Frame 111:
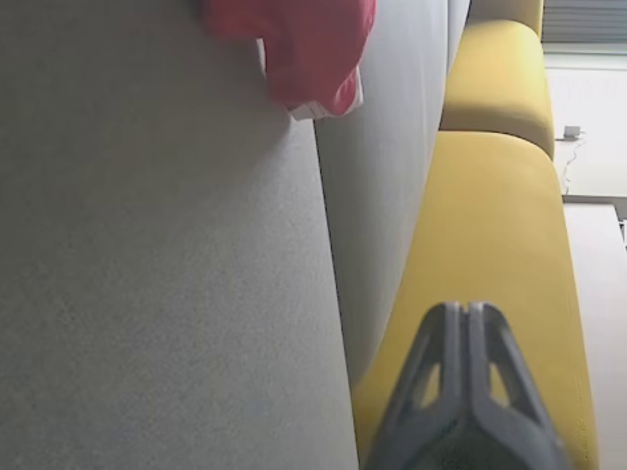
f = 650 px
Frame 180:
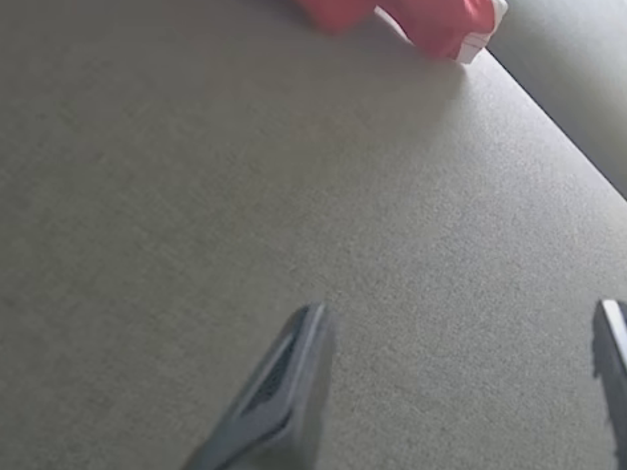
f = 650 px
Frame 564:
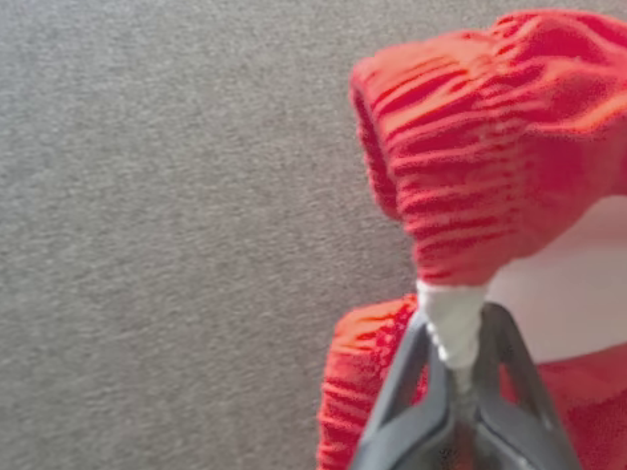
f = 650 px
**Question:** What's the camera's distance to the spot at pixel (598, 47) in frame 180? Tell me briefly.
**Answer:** Roughly 67.0 cm.

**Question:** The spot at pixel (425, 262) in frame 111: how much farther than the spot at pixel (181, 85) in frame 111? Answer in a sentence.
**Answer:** The spot at pixel (425, 262) in frame 111 is 83.2 cm farther back.

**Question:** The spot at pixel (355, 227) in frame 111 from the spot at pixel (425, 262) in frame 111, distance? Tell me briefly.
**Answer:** About 40.6 cm apart.

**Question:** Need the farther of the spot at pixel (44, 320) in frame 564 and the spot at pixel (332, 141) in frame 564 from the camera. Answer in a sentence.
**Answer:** The spot at pixel (332, 141) in frame 564 is deeper.

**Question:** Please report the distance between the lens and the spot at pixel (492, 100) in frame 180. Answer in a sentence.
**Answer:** It's roughly 39.1 cm from the lens.

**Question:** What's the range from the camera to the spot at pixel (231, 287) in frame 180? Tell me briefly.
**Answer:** About 21.0 cm.

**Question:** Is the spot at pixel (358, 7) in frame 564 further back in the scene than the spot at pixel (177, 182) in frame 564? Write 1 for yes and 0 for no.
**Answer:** 1

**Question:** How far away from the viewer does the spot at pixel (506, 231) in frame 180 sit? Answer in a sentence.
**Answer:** I'd say 31.5 cm.

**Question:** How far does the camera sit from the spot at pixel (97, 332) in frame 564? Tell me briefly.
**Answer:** Around 13.8 cm.

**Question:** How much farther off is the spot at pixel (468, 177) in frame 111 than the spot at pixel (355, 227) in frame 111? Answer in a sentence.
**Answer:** That's about 63.1 cm.

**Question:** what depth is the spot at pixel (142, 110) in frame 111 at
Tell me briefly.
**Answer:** Approximately 24.9 cm.

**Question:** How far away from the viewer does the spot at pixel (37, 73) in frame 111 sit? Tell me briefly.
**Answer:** Approximately 20.1 cm.

